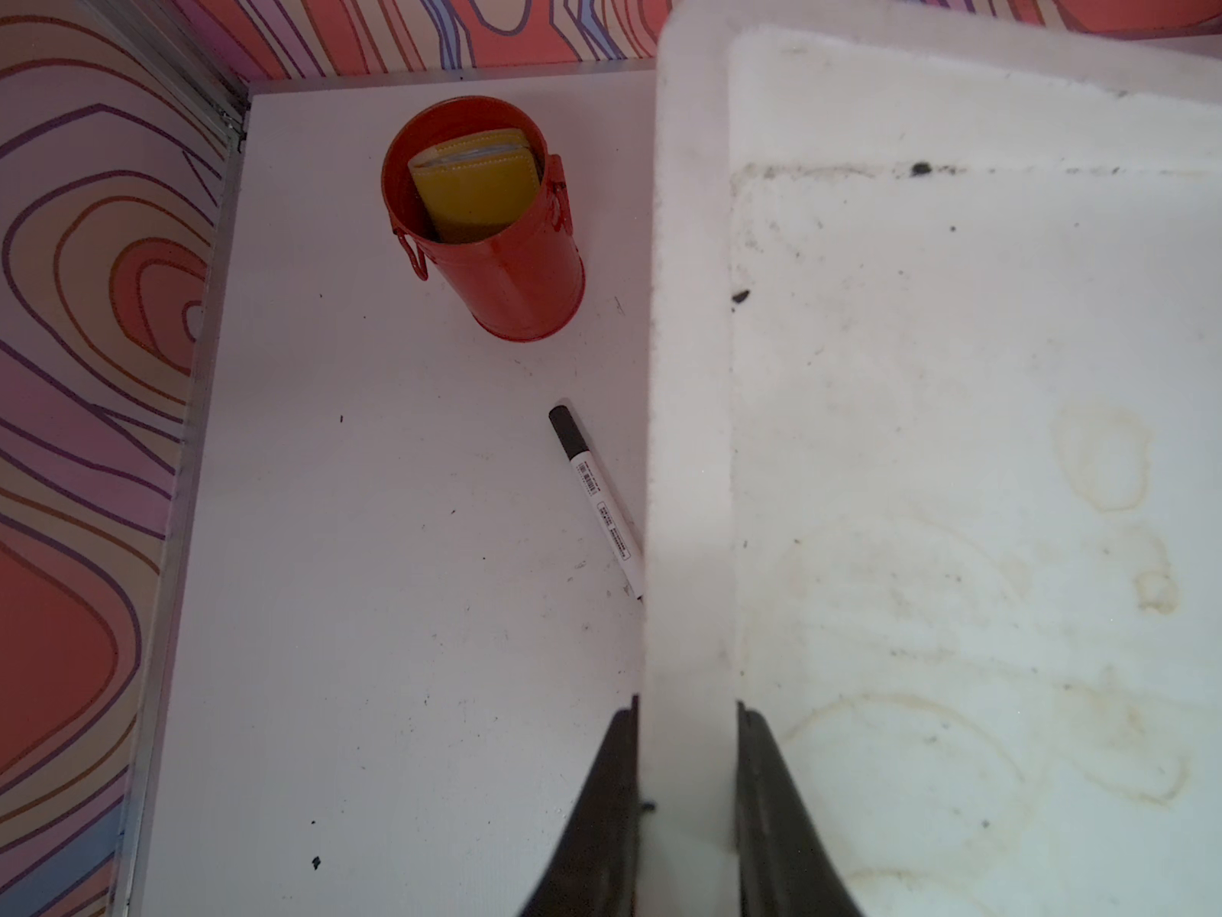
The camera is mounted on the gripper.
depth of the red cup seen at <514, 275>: 31cm
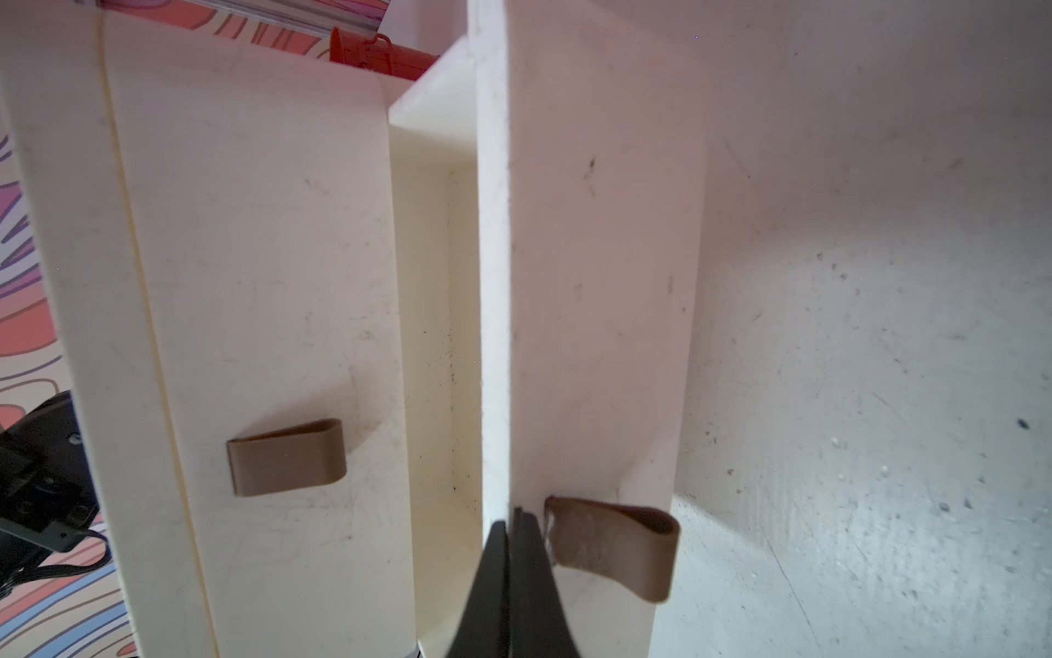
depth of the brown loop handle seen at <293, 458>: 15cm
